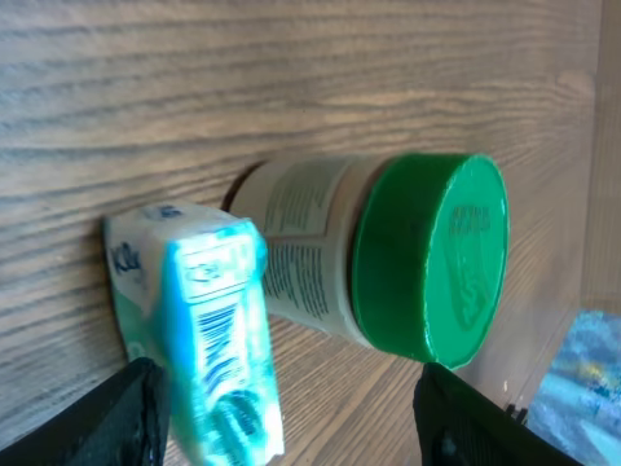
[request] Of the right or left border of the picture, which does the green lid sit away from?
[reply] left
[request] Scanning sideways across the image, starting from which edge, right or left, would the green lid turn up later?
[reply] left
